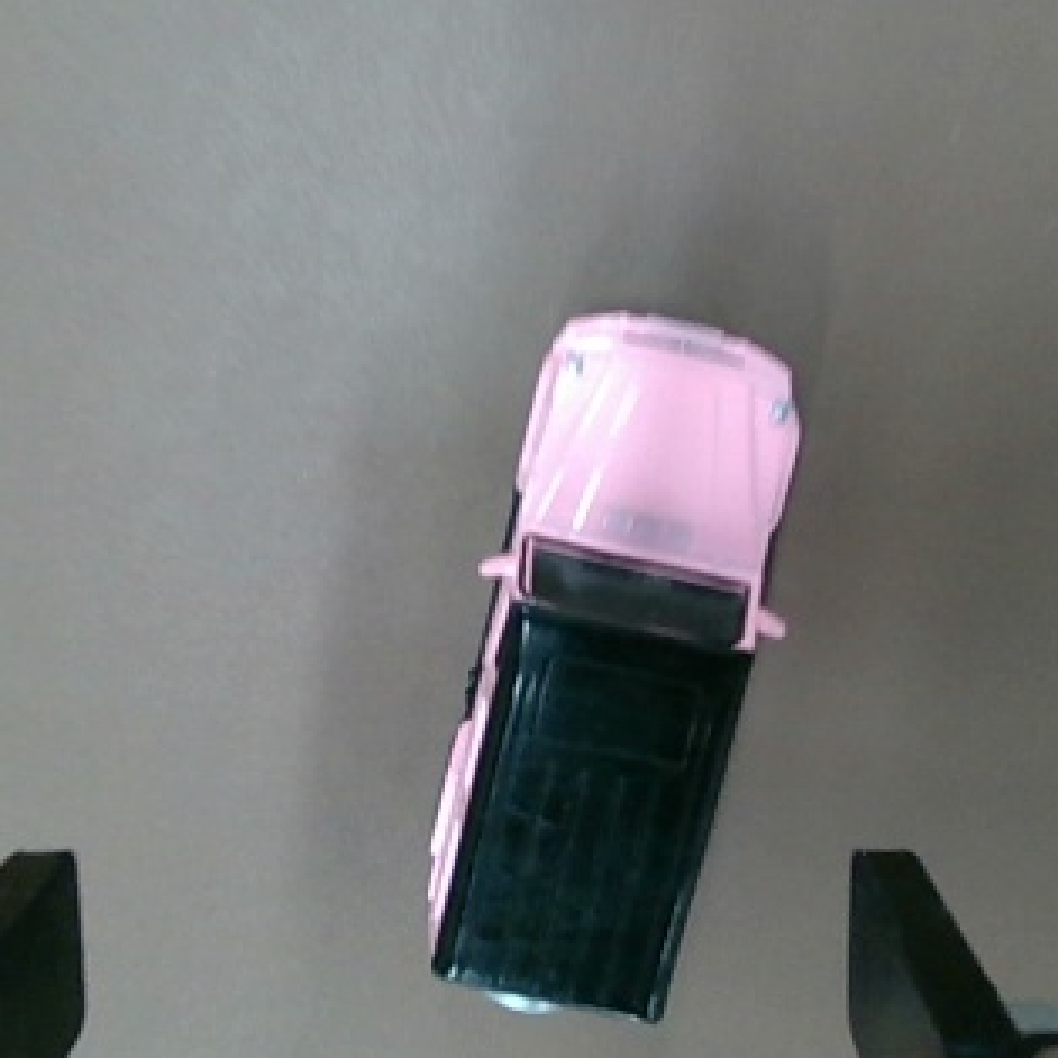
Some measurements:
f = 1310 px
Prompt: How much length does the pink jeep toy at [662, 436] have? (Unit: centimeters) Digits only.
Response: 12.5

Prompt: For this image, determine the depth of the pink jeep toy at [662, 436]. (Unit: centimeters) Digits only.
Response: 22.8

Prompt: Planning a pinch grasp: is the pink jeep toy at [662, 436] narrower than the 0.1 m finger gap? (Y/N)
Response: Y

